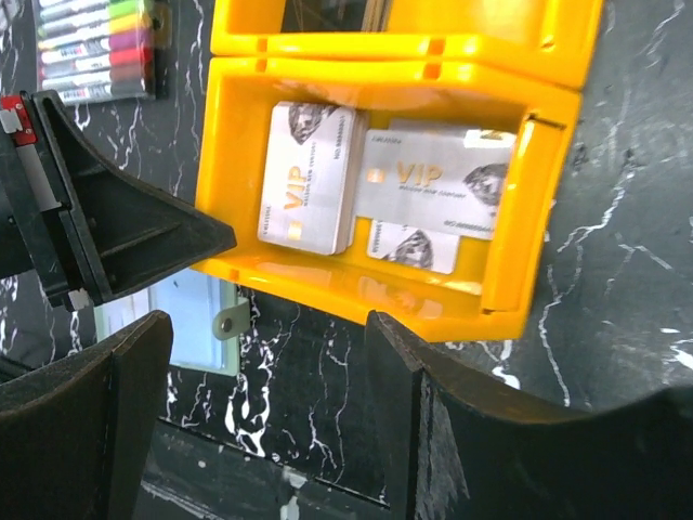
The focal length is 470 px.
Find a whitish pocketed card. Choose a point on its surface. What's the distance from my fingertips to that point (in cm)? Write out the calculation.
Where the fingertips would meet: pixel (265, 320), depth: about 14.9 cm
Whitish pocketed card: pixel (402, 244), depth: about 27.2 cm
Ahead = object depth - fingertip depth = 27.2 - 14.9 = 12.3 cm
Right of the fingertips: about 7.3 cm
Down from the fingertips: about -2.9 cm
Distance = sqrt(ahead^2 + right^2 + down^2) = sqrt(12.3^2 + 7.3^2 + (-2.9)^2) = 14.6 cm
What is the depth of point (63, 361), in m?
0.100
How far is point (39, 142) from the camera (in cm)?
19.8
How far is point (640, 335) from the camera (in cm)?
23.5
